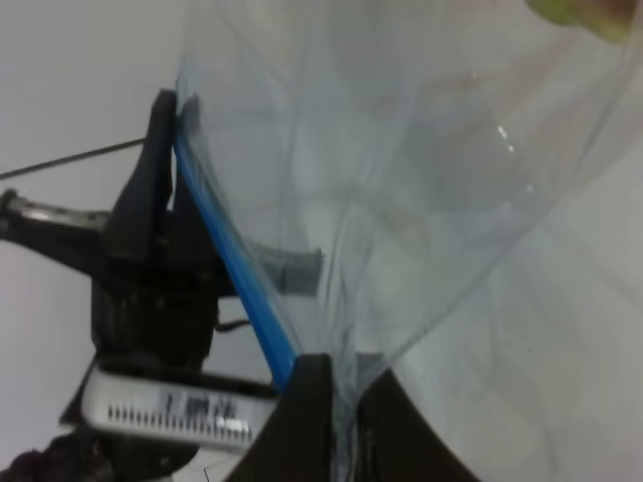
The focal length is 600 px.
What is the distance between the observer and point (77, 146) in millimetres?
635

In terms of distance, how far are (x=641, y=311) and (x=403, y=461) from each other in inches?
9.83

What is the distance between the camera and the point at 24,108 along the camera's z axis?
606 mm

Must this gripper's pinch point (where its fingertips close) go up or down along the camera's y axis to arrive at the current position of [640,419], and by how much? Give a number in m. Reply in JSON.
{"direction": "down", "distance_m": 0.054}

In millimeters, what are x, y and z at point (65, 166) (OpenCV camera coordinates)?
(-267, -83, 644)

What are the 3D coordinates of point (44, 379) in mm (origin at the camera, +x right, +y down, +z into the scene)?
(-322, 157, 718)

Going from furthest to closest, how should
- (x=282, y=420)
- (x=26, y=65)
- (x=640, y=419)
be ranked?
1. (x=26, y=65)
2. (x=640, y=419)
3. (x=282, y=420)

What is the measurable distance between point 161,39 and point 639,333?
1.577 feet

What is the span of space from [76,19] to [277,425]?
57.3 centimetres

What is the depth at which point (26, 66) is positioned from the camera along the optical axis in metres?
0.583

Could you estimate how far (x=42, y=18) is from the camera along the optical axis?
563 mm

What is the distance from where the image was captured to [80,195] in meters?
0.663

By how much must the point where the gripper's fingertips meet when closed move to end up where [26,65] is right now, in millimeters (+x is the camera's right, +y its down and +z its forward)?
(-284, -201, 463)

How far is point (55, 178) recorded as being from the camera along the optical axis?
2.137ft

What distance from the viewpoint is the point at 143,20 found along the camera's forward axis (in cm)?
57.0

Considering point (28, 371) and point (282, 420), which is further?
point (28, 371)

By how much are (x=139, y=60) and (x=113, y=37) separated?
0.030 m

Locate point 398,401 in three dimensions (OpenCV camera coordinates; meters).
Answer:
(0.013, 0.025, 0.096)

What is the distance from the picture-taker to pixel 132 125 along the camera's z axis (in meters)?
0.626

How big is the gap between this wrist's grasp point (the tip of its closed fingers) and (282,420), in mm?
31

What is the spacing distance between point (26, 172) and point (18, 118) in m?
0.057

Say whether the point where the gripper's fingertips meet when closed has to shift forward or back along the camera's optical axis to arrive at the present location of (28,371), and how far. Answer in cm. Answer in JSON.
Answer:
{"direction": "forward", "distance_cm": 59.2}

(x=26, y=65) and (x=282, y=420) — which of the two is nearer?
(x=282, y=420)

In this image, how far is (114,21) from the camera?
22.39 inches

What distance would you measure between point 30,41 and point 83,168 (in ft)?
0.443

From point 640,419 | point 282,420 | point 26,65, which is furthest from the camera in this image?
point 26,65
